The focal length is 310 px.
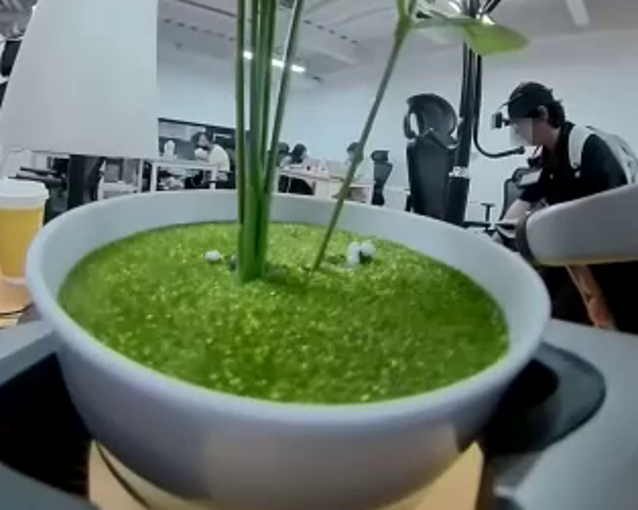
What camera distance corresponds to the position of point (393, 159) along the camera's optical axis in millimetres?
3946

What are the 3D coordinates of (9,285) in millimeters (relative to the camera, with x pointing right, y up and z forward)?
(-411, -73, 309)

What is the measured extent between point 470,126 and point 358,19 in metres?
3.632

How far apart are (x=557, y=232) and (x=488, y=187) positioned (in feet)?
11.197

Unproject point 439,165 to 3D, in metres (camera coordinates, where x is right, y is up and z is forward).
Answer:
(0.440, 0.301, 1.050)

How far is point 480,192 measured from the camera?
10.089 ft

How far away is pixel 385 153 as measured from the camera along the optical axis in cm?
399.4

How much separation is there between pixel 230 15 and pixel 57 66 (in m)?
3.837

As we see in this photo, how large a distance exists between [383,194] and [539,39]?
264.3cm

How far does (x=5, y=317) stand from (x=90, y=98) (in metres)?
0.289

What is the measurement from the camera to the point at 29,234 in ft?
1.026

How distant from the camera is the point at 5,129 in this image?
0.144 meters

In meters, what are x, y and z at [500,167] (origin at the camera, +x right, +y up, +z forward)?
(1.892, 0.797, 2.902)

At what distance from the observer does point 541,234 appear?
0.119 meters

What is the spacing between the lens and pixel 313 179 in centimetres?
375.6

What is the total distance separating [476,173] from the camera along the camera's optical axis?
10.091 ft

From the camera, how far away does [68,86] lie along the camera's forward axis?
0.497 ft
